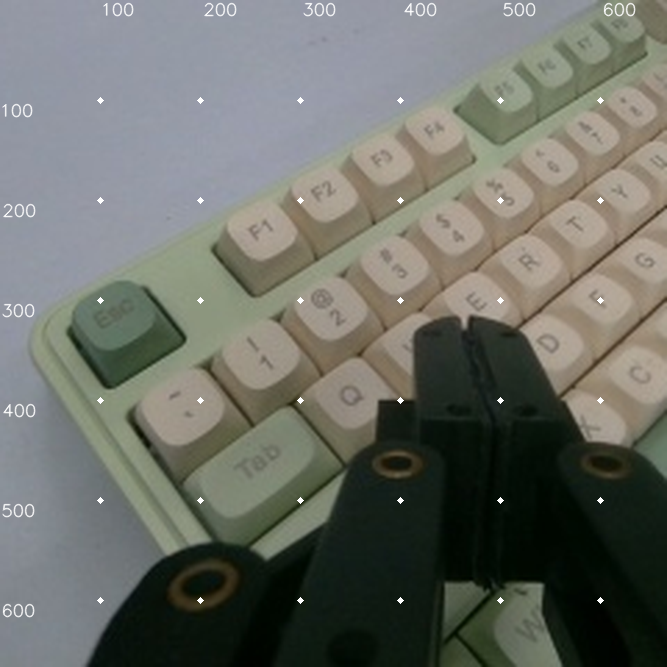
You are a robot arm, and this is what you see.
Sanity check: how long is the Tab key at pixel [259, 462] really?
2.7 cm
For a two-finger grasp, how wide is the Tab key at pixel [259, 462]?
1.8 cm
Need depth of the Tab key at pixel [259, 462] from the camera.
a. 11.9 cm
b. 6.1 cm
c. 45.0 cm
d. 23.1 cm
a
